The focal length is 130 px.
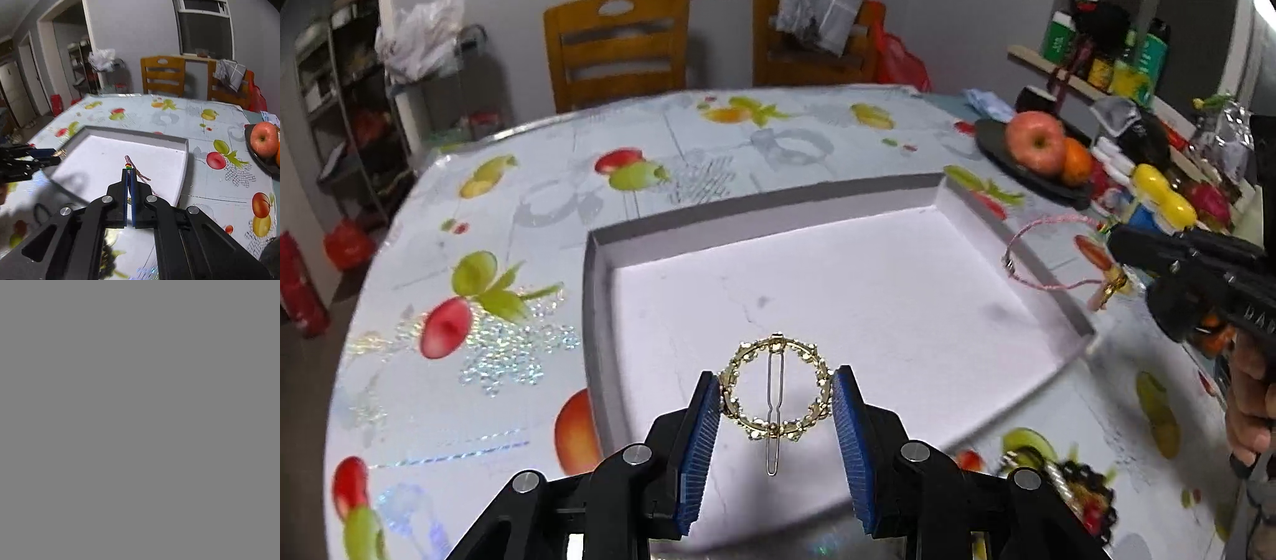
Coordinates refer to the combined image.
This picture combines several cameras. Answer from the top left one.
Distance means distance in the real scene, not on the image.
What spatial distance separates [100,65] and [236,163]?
1.27m

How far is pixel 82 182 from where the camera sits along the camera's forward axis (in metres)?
0.25

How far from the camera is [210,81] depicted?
0.90 meters

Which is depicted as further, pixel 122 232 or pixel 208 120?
pixel 208 120

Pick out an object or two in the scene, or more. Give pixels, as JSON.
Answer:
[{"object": "apple", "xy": [264, 140]}, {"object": "pink cord bracelet", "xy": [137, 170]}]

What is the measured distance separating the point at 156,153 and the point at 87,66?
2.53 meters

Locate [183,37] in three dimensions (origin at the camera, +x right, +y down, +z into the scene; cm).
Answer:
(44.2, -96.0, 92.2)

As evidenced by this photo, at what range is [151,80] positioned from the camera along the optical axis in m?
1.20

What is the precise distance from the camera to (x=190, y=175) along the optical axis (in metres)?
0.25

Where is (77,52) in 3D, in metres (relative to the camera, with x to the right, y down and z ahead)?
(-1.138, -1.680, 1.909)

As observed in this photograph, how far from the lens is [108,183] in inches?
9.81

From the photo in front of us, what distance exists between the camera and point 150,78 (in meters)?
1.14

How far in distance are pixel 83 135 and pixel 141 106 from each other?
248 mm

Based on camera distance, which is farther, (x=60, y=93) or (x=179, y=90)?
(x=60, y=93)

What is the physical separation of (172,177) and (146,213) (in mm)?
186

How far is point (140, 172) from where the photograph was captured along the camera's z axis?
266mm

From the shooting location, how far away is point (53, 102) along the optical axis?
6.296 feet

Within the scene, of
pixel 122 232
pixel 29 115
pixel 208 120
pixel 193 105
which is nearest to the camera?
pixel 122 232
